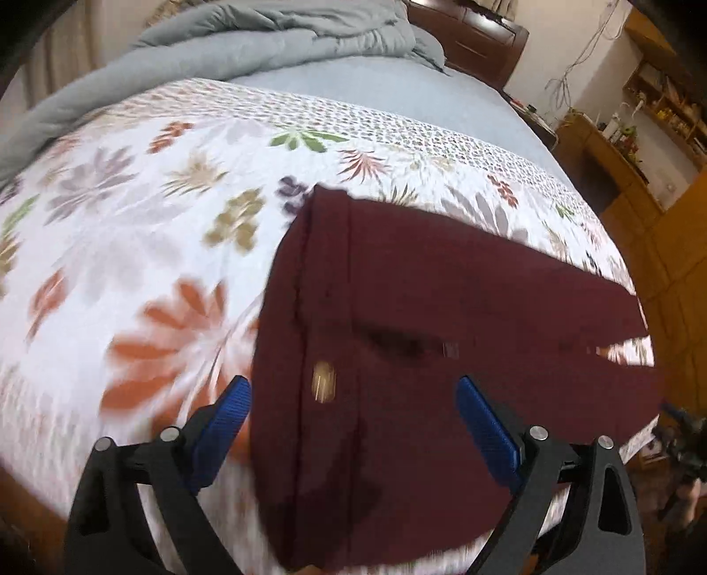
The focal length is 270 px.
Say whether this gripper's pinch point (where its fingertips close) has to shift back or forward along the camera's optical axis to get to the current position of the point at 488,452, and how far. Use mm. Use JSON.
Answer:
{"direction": "back", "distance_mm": 51}

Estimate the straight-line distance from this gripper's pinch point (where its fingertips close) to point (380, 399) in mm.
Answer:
60

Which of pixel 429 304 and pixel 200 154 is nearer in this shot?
pixel 429 304

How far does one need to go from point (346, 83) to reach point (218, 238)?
1.952 ft

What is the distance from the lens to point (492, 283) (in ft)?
0.856

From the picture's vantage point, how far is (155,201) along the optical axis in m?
0.230

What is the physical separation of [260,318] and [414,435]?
14.3 cm

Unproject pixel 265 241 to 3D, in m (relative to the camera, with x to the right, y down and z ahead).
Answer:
(-0.084, -0.057, 0.247)

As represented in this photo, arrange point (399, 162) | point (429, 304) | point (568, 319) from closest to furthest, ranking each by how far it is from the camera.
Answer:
point (429, 304) < point (568, 319) < point (399, 162)

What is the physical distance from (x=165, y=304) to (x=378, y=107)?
0.575 meters

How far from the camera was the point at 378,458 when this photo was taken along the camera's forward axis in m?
0.158

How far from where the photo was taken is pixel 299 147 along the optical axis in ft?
1.134

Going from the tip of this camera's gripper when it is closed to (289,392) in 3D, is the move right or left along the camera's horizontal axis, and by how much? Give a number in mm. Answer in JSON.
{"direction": "left", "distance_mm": 41}

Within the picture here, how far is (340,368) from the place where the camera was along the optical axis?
7.04 inches

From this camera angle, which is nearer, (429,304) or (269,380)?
(269,380)

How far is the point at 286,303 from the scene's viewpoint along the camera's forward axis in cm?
20.4

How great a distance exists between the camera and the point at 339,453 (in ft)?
0.502

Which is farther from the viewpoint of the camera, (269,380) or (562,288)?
(562,288)

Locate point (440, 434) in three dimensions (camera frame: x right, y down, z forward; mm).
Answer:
(65, 99, 176)

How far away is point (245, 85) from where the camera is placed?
1.404ft

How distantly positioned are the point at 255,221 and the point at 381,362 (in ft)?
0.603

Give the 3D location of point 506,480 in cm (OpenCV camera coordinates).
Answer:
(5.0, 5.8, 6.3)

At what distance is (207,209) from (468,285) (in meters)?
0.279

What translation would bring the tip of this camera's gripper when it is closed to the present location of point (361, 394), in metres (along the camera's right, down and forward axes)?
(0.006, 0.028, 0.044)

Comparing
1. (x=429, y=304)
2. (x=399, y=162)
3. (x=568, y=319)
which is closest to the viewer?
(x=429, y=304)

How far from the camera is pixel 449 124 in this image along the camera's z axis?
0.544 metres

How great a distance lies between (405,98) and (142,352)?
76.6 cm
